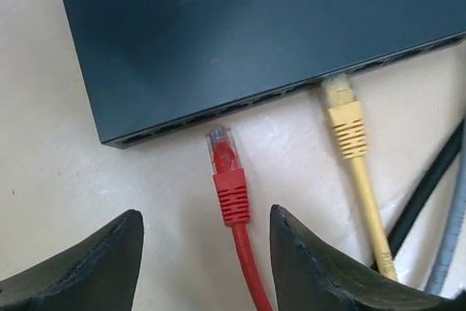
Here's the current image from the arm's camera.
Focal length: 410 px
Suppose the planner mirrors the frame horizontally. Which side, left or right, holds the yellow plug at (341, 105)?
Left
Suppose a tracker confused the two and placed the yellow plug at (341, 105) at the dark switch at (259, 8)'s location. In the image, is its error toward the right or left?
Left
